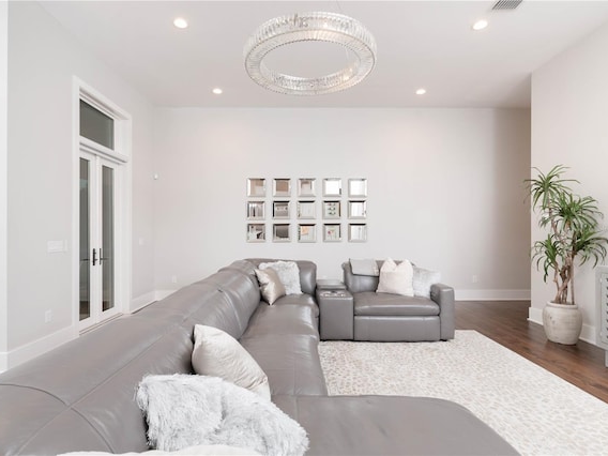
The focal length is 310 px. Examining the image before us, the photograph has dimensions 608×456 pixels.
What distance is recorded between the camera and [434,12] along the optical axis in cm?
319

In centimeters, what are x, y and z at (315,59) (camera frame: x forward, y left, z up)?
(403, -14, 217)

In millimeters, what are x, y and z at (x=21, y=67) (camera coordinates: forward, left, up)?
(2826, 2640, 1498)

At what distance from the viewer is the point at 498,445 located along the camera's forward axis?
1.12 m

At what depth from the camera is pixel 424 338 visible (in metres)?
3.56

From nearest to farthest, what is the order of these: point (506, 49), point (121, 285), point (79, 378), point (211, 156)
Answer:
point (79, 378) → point (506, 49) → point (121, 285) → point (211, 156)

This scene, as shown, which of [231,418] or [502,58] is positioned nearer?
[231,418]

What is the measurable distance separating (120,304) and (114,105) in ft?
9.45

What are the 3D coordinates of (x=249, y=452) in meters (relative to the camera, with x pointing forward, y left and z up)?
(0.59, 0.10, -0.43)

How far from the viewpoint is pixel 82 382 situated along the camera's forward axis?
0.81 meters

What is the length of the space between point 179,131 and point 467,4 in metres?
4.68

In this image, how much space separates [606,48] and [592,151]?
1.09 m

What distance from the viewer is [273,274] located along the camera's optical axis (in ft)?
11.7

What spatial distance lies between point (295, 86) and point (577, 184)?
11.7 feet

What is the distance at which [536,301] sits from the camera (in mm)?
4431

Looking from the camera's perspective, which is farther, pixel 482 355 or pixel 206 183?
pixel 206 183

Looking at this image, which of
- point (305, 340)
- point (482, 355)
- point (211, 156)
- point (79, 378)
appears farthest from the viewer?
point (211, 156)

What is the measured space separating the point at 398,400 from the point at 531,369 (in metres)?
2.23

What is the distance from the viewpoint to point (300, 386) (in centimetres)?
156

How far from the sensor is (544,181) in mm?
3781

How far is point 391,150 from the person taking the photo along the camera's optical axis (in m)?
5.79

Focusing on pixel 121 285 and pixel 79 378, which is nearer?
pixel 79 378

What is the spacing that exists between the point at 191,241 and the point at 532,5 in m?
5.59
